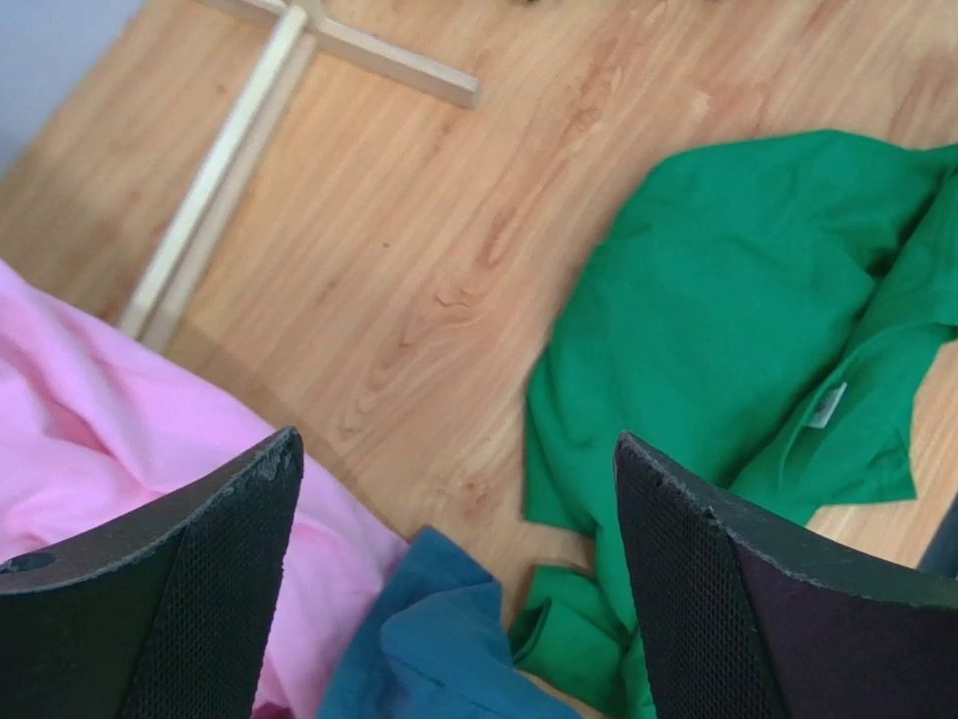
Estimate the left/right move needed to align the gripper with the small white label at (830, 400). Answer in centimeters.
Best guess: 22.8 centimeters to the right.
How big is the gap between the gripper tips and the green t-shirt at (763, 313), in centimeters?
32.9 centimeters away.
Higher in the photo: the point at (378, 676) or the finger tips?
The finger tips are higher in the photo.
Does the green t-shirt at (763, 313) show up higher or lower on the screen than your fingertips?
The green t-shirt at (763, 313) is higher in the photo.
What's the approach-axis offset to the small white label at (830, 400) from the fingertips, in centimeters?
15.9 centimeters from the fingertips.
